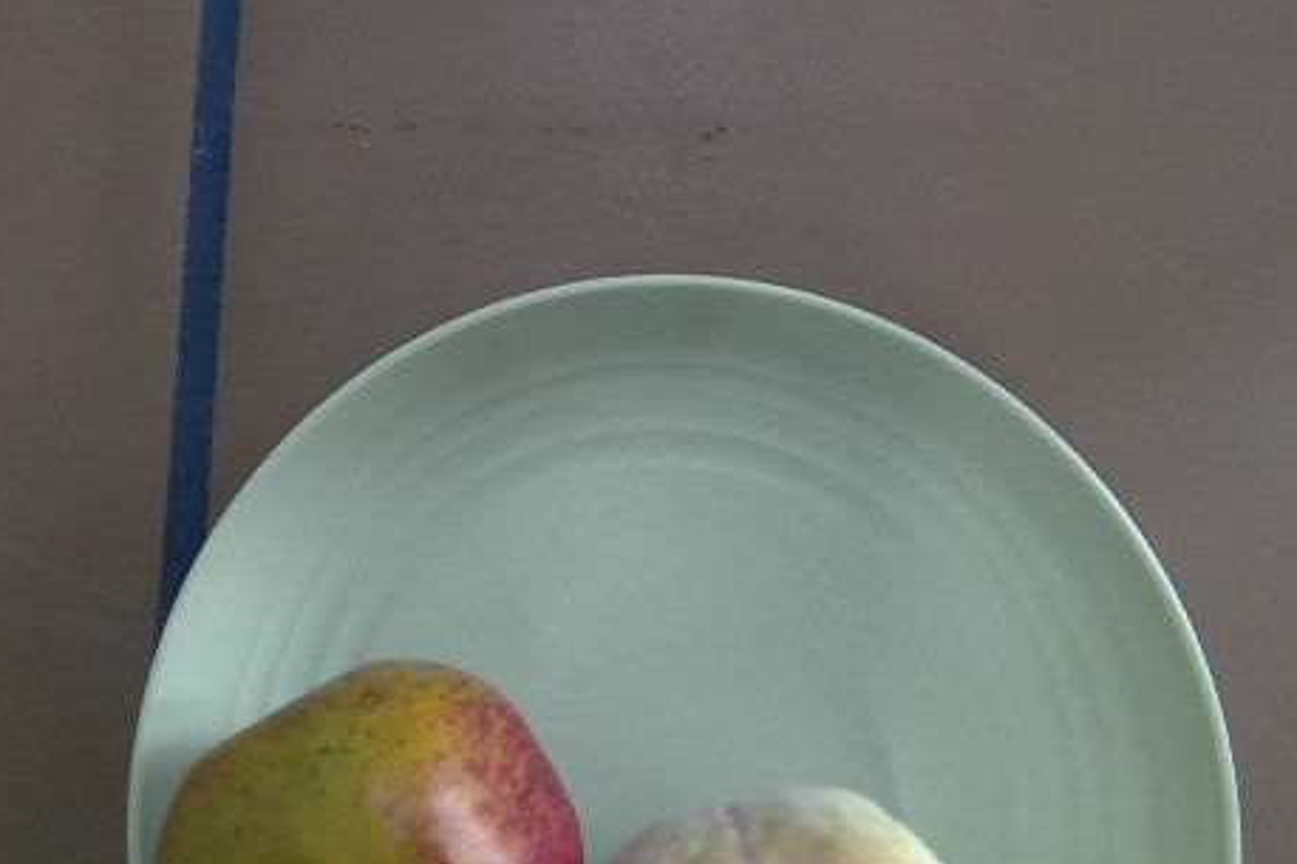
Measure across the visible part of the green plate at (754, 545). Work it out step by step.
True size ≈ 21.4 cm
Opposite edges: (161, 651), (1203, 658)
Size in pixels = √((1203 − 161)² + (658 − 651)²) = 1042 px
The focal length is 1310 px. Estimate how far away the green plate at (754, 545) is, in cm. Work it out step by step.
Distance from the camera = focal length × true size ÷ size in pixels = 1310 × 21.4 ÷ 1042 = 26.9 cm
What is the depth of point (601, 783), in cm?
28.9
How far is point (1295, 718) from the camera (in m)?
0.294
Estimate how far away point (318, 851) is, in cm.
22.0
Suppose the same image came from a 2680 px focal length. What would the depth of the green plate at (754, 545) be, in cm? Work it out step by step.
Distance from the camera = focal length × true size ÷ size in pixels = 2680 × 21.4 ÷ 1042 = 55.0 cm
